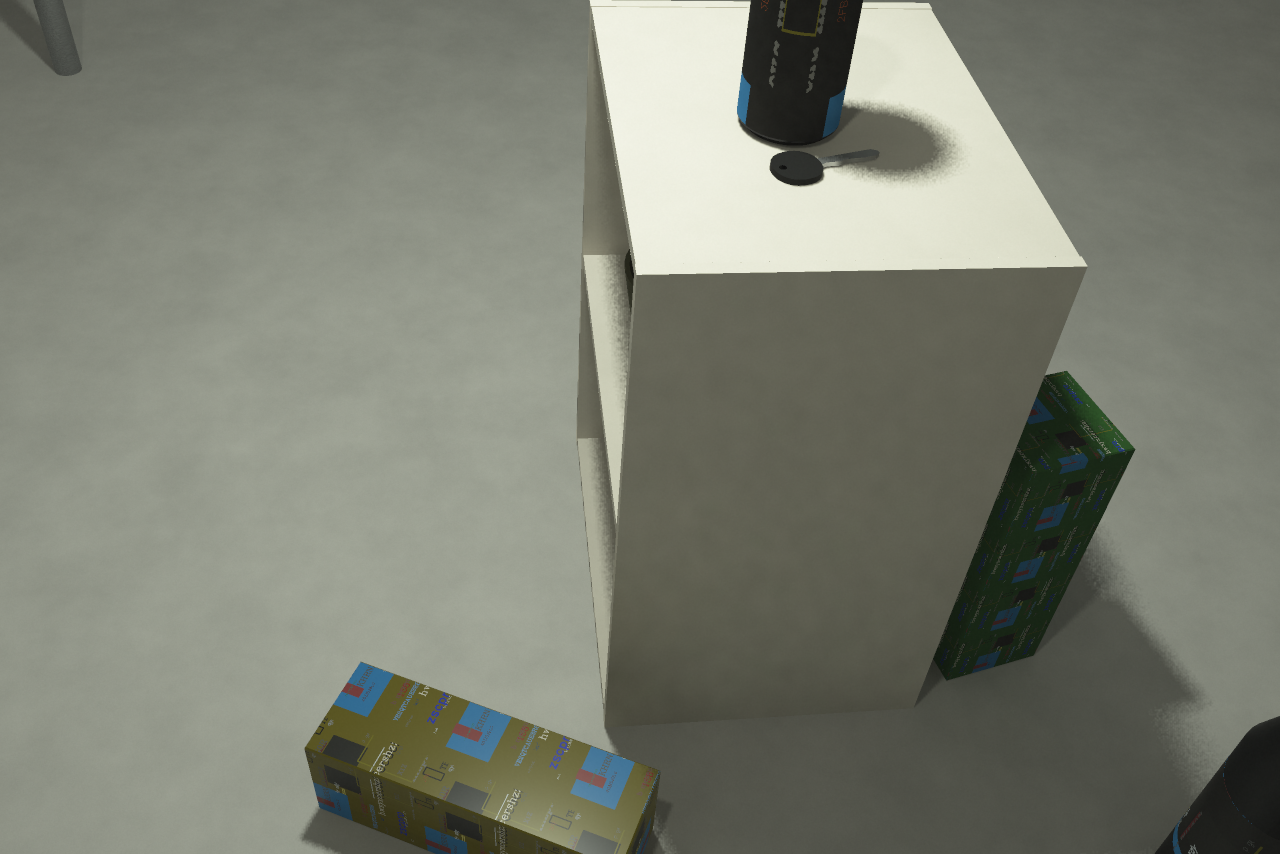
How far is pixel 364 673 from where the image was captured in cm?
72.1

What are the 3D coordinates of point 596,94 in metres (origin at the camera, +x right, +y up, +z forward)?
(-0.027, 0.206, 0.749)

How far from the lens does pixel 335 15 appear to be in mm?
1456

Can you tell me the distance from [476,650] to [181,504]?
0.849 ft

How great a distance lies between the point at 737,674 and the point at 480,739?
16.7 centimetres

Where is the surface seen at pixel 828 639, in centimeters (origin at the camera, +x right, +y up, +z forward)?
(11.5, -13.0, 74.1)

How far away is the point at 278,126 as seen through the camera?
4.178ft

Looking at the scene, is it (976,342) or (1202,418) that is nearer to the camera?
(976,342)

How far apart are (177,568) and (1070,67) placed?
1.18 meters

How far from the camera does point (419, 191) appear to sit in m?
1.20

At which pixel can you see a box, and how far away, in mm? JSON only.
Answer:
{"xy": [472, 775], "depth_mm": 678}

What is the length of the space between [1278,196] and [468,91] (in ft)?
2.90

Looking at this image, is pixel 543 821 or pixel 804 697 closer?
pixel 543 821

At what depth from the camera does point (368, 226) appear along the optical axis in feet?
3.80

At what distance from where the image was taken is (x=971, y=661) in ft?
2.68

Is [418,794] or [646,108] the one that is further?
[418,794]

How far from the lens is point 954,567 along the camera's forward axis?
0.70 metres

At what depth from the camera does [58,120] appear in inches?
49.47
